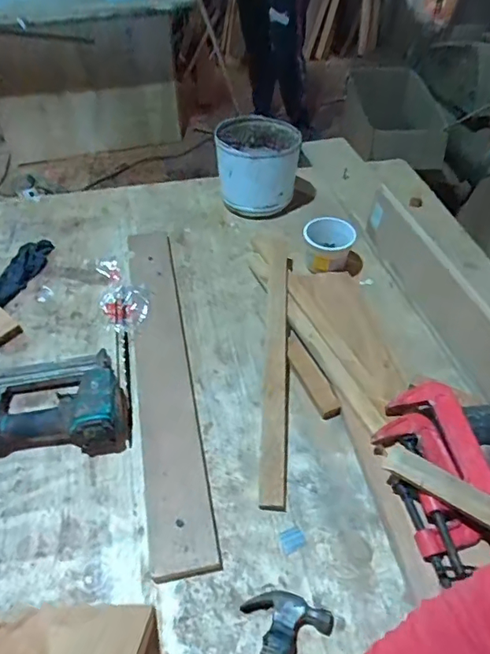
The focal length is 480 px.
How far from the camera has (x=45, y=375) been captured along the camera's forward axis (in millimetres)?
736

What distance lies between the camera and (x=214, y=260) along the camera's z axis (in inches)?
38.38

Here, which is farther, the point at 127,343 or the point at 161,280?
the point at 161,280

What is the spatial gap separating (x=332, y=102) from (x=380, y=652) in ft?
8.95

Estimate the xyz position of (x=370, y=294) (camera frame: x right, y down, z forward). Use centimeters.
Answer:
(22.8, -5.9, 87.0)

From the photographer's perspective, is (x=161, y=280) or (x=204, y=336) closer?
(x=204, y=336)

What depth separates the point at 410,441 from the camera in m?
0.63

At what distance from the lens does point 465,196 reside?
2206mm

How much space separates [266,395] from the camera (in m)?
0.73

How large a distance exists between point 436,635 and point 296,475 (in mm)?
364

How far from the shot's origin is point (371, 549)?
589 mm

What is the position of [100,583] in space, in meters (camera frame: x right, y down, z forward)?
(-0.171, 0.304, 0.568)

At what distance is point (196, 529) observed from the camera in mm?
588

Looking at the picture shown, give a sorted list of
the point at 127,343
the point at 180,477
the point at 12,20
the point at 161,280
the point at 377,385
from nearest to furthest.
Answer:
the point at 180,477 → the point at 377,385 → the point at 127,343 → the point at 161,280 → the point at 12,20

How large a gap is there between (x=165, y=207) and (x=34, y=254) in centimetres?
28.9

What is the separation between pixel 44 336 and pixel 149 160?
216.4cm

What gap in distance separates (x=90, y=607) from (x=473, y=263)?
2.752 feet

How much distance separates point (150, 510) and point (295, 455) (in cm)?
20.8

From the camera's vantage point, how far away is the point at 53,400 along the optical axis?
0.74m

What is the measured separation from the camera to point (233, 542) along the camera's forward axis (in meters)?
0.59

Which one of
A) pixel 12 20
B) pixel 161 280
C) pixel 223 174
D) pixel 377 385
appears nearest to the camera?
pixel 377 385

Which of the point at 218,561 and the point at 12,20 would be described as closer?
the point at 218,561

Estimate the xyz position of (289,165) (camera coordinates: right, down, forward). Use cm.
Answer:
(9.3, -33.7, 100.4)
